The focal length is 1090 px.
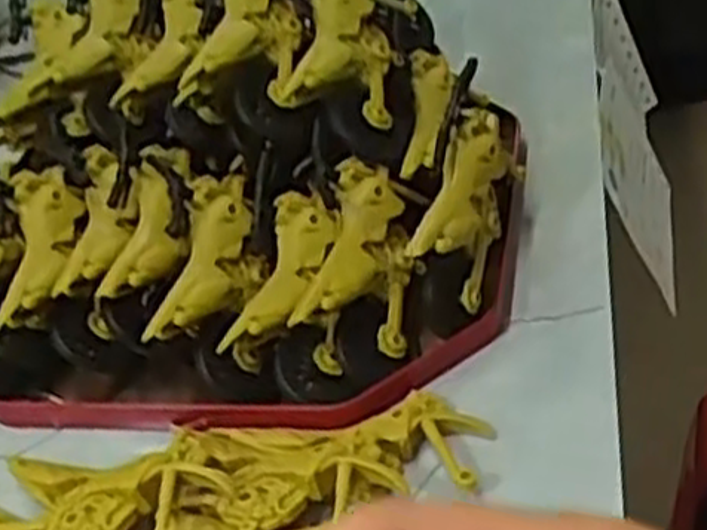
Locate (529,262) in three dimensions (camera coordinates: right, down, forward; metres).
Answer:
(0.079, -0.001, 0.486)

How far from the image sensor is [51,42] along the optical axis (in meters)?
0.54

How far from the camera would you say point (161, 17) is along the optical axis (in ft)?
1.74

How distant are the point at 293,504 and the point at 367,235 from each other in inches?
4.61

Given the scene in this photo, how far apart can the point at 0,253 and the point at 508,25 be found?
49.0cm

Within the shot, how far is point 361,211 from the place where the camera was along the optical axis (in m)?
0.45

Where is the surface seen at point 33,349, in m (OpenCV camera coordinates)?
(-0.129, 0.035, 0.466)

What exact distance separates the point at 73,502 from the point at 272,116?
6.80 inches

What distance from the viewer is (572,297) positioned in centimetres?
46.5

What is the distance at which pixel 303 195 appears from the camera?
1.541 ft

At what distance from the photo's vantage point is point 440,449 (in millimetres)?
405

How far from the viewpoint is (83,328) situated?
45.9 centimetres

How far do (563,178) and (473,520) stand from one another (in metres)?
0.36

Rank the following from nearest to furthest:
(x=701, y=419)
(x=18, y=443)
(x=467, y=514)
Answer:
(x=467, y=514) → (x=18, y=443) → (x=701, y=419)

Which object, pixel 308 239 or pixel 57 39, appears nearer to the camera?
pixel 308 239

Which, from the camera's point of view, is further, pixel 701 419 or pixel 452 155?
pixel 701 419

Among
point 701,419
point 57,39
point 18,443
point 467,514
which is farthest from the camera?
point 701,419

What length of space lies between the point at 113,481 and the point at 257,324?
0.254 feet

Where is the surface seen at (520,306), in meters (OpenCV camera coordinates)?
(0.072, 0.018, 0.466)

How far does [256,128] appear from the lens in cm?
46.6

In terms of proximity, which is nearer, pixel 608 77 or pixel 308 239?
pixel 308 239

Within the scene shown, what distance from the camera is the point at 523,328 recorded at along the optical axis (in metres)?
0.46

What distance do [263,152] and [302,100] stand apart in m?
0.03
